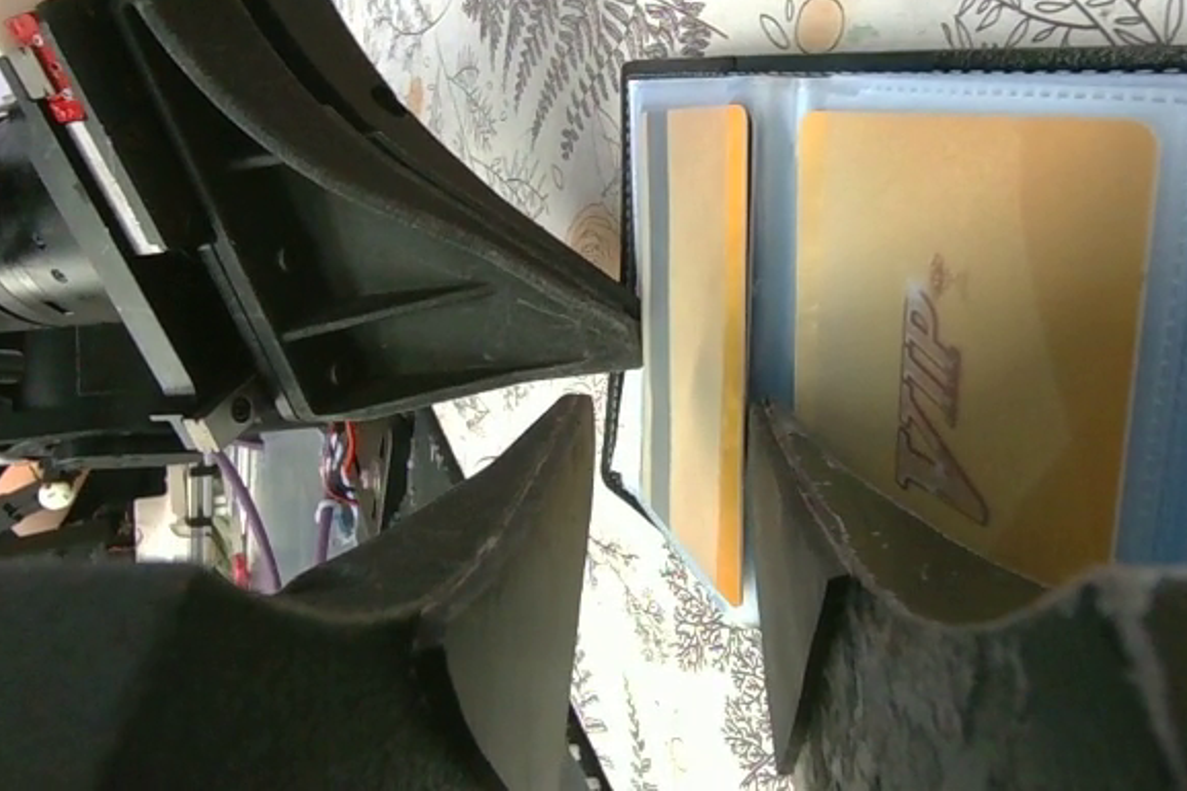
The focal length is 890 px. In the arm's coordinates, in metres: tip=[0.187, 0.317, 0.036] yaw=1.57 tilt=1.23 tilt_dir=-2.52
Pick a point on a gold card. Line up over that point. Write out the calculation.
Gold card: pixel (974, 216)
Going straight down, the gripper lands at: (803, 406)
Gap right in the picture ≈ 0.053 m
Gap up in the picture ≈ 0.029 m
Picture right, in the arm's axes = (cos(yaw), sin(yaw)) = (cos(1.57), sin(1.57)) = (0.001, 1.000)
Picture up, in the arm's axes = (-sin(yaw), cos(yaw)) = (-1.000, 0.001)
Move = gap right × picture right + gap up × picture up = 0.053 × (0.001, 1.000) + 0.029 × (-1.000, 0.001) = (-0.029, 0.053) m
Target = tip + move = (0.187, 0.317) + (-0.029, 0.053) = (0.158, 0.370) m
Length of the move = √((-0.029)² + 0.053²) = 0.060 m
Already lined up (within 0.02 m)? 0.060 ≥ 0.02, so no
